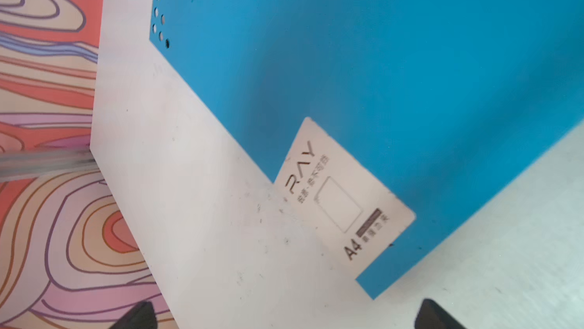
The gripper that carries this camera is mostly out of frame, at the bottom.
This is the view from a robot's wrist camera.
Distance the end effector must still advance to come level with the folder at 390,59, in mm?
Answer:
71 mm.
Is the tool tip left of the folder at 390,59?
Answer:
Yes.
